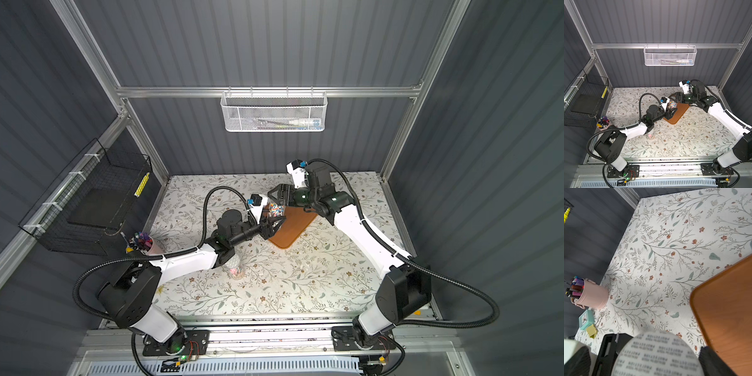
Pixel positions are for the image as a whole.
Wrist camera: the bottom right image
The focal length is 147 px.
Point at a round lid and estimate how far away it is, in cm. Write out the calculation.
Position in the image: (659, 365)
Opposite edges: (613, 367), (701, 367)
Size in the image = 701 - 613 = 88 px
Physical size ≈ 4.5 cm
Distance from the camera = focal length × physical size / size in the image = 147 × 4.5 / 88 = 7.5 cm
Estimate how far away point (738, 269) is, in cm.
33.3
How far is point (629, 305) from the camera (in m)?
0.53
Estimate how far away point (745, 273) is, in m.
0.32
